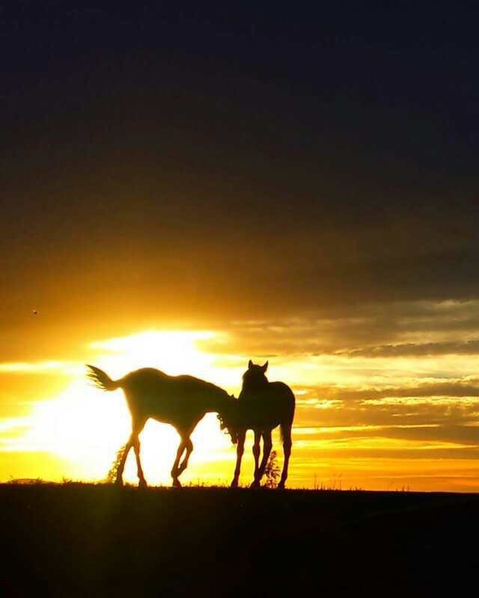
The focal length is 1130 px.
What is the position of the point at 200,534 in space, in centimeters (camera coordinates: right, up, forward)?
(-71, -433, 2070)

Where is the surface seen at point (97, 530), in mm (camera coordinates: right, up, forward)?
(-2649, -4327, 21094)

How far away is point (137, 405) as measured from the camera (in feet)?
90.7

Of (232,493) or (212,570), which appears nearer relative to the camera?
(212,570)

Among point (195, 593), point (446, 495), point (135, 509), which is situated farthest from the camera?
point (446, 495)

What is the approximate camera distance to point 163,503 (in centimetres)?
2262

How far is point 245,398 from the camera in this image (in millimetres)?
29875

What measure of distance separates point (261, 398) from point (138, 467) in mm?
4449

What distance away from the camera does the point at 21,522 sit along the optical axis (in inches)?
843

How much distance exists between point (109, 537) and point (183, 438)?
736cm

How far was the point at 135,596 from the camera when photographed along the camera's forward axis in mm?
18766

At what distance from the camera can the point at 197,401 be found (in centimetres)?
2834

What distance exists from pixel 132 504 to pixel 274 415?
840 cm

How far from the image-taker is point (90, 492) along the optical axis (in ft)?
78.3

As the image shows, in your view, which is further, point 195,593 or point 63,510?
point 63,510

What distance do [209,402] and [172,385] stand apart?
1.28 metres

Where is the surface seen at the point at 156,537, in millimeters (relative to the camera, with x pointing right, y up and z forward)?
(-1507, -4357, 20578)

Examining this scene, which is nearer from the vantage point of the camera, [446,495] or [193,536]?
[193,536]

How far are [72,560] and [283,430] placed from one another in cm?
1178

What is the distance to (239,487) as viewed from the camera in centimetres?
2603

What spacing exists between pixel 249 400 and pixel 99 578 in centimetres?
1112

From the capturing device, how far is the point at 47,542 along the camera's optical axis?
20578mm

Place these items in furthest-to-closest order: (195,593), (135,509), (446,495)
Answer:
(446,495)
(135,509)
(195,593)
